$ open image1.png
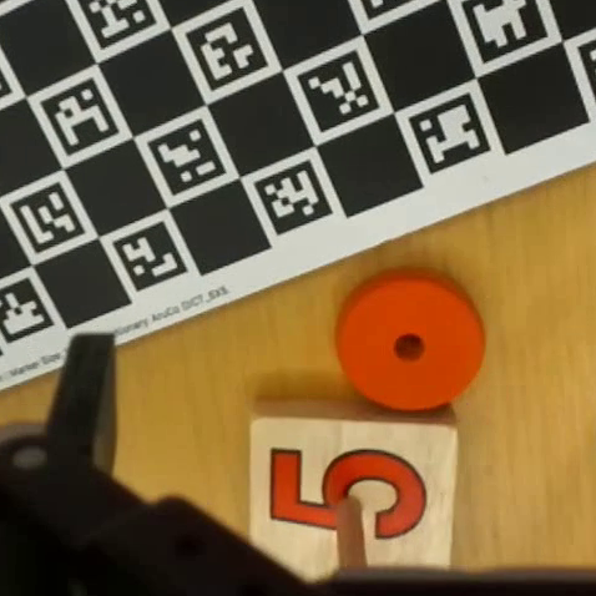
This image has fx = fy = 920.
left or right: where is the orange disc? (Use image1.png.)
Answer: right
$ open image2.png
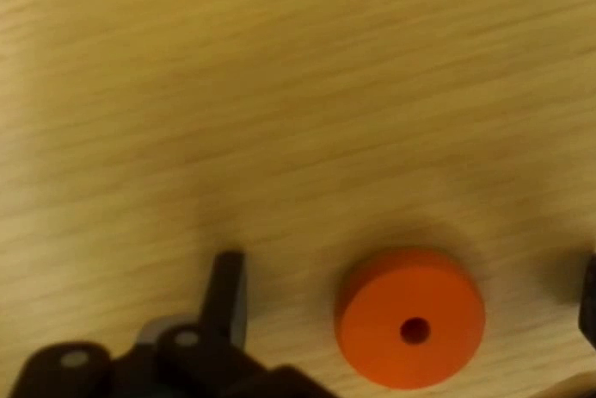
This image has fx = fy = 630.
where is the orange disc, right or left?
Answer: right
